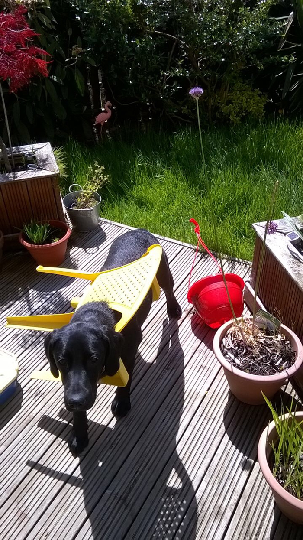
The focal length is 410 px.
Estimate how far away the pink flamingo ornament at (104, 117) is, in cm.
442.0
